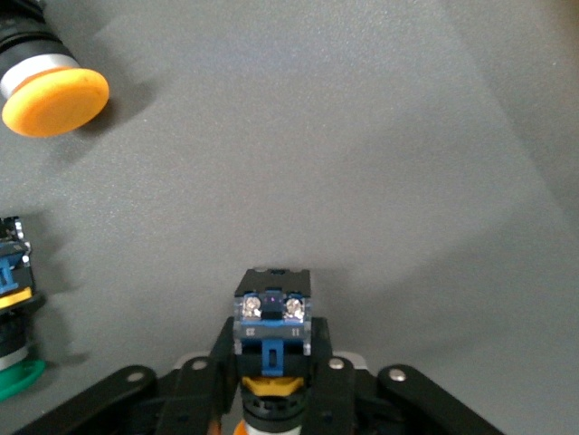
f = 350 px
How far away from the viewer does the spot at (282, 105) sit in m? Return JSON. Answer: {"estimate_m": 0.156}
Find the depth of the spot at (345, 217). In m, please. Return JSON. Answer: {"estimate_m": 0.163}
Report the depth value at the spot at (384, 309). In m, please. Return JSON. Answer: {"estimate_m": 0.170}
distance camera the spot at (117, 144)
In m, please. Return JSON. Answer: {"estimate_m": 0.160}
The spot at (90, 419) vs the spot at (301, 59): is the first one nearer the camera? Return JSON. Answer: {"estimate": true}
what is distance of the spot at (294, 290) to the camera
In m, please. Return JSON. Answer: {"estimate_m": 0.135}
